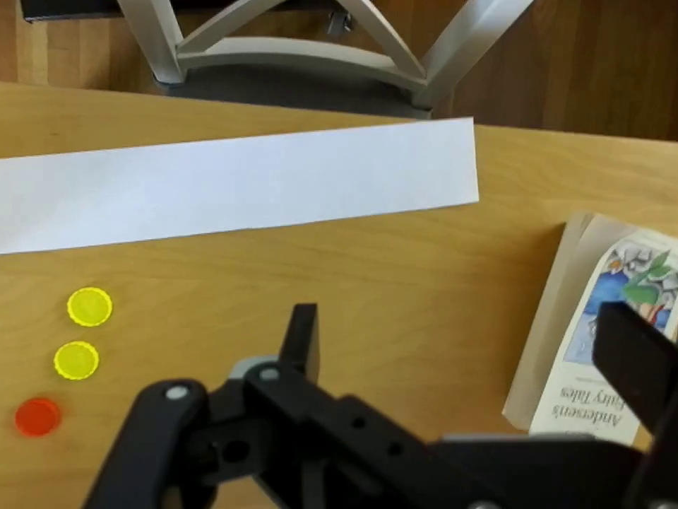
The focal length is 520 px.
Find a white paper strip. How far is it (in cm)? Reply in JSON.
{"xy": [226, 180], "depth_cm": 42.5}
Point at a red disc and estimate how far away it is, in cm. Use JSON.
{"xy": [38, 416], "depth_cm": 42.4}
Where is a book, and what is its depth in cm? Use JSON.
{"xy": [574, 370], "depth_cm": 45.0}
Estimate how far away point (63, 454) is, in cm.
44.0
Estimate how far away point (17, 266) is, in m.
0.409
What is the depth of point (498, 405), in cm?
50.7
